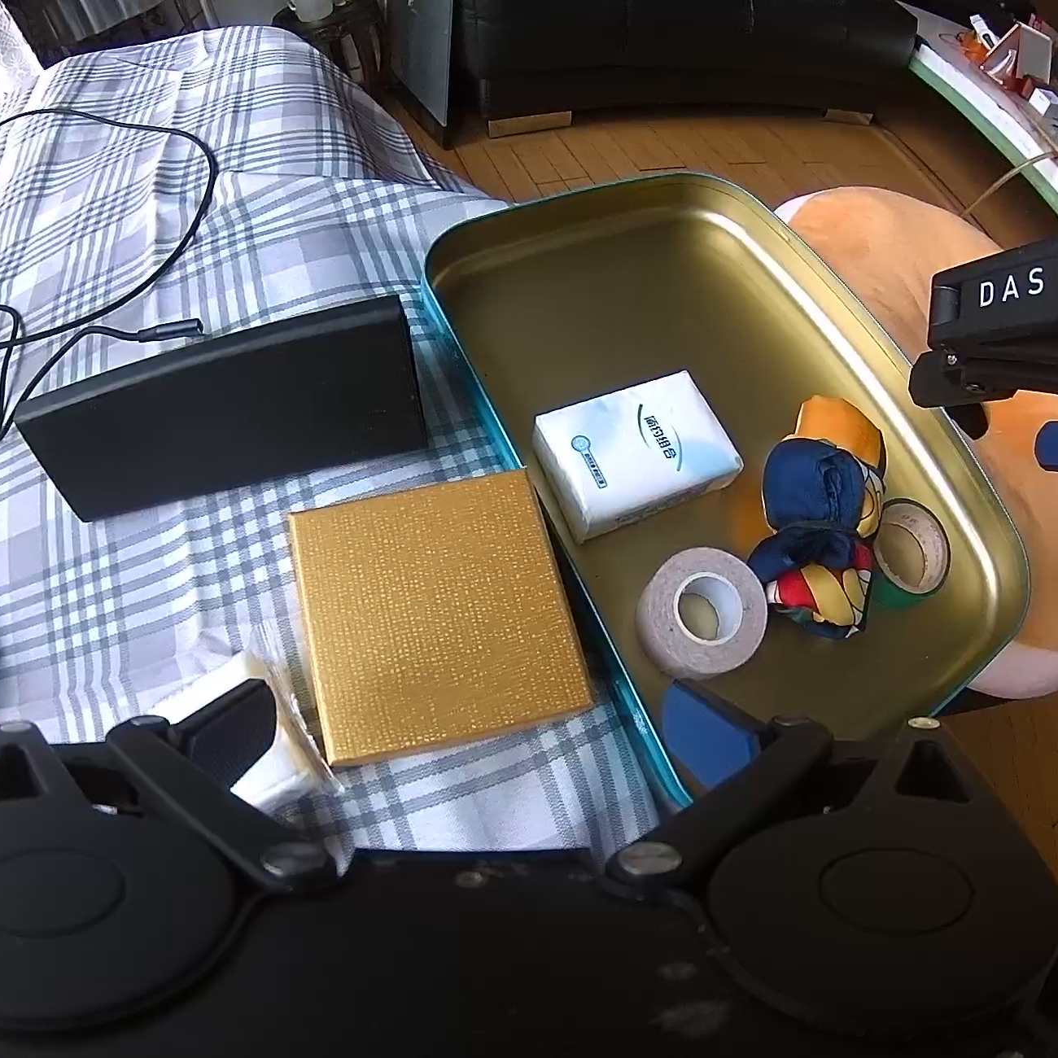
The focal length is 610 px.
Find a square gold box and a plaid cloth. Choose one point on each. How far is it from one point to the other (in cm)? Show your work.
Square gold box: at (434, 604), depth ≈ 19.3 cm
Plaid cloth: at (99, 618), depth ≈ 23.0 cm
Offset across the image ≈ 15.3 cm
Depth offset = 23.0 − 19.3 = 3.7 cm
Total distance = √(offset across the image² + depth offset²) = √(15.3² + 3.7²) = 15.7 cm
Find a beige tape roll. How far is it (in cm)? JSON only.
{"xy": [687, 648], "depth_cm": 21.3}
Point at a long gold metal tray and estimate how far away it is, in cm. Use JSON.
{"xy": [565, 299], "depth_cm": 29.8}
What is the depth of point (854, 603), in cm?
20.0
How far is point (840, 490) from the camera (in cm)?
21.0
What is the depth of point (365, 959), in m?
0.045
